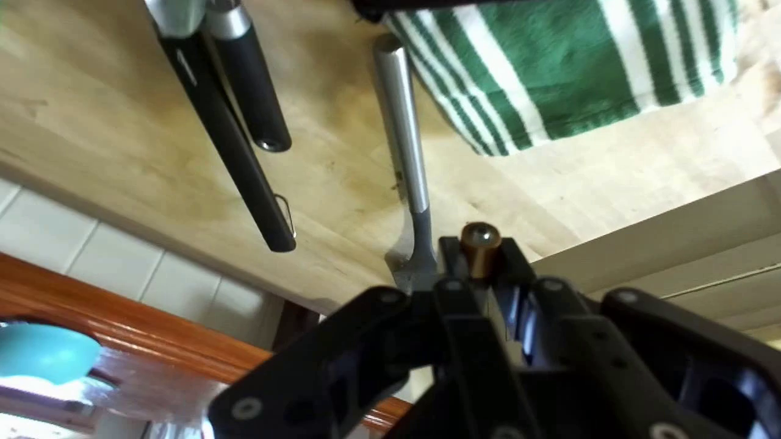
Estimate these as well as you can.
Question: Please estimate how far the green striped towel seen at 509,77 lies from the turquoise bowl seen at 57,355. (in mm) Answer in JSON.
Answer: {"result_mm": 371}

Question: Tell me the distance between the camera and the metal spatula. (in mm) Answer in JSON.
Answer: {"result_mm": 300}

